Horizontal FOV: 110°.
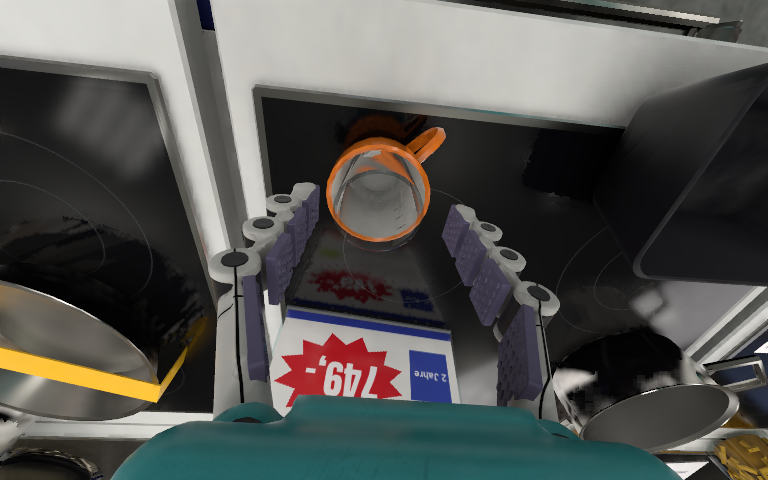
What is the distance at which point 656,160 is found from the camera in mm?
189

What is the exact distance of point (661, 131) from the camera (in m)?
0.19

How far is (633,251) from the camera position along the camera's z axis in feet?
0.64

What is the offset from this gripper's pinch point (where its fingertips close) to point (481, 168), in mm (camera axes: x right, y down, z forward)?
(87, -55, 96)

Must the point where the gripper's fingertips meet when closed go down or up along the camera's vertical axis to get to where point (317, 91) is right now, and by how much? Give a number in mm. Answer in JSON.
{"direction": "up", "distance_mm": 107}

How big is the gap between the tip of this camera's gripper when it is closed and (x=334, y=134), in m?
0.12

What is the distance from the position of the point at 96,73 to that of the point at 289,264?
0.785ft

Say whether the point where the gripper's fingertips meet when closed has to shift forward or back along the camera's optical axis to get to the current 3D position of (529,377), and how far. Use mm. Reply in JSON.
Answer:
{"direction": "back", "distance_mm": 81}

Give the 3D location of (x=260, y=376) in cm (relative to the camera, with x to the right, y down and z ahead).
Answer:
(-2.8, 3.1, 6.2)

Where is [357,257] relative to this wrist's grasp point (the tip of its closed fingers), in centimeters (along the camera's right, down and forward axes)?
(-2.9, 2.8, 14.5)

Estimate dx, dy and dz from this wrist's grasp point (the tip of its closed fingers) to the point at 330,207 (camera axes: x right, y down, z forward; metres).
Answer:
(-0.038, -0.014, 0.041)

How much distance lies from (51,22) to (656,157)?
0.43m

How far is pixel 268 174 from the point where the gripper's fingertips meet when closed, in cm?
15.0

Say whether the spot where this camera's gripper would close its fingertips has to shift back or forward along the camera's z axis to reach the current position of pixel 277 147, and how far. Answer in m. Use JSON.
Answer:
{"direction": "forward", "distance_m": 0.083}

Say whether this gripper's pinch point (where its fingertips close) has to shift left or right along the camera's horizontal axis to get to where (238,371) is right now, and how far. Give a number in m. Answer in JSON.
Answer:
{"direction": "left", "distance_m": 0.033}

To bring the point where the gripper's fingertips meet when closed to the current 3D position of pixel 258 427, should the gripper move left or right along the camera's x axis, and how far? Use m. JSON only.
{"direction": "left", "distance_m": 0.018}

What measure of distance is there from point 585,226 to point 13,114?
0.51 metres

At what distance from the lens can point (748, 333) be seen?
1.259 ft

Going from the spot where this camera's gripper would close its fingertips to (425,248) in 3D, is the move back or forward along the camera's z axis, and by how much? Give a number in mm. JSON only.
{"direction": "forward", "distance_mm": 141}

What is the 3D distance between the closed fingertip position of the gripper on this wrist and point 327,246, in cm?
15.0
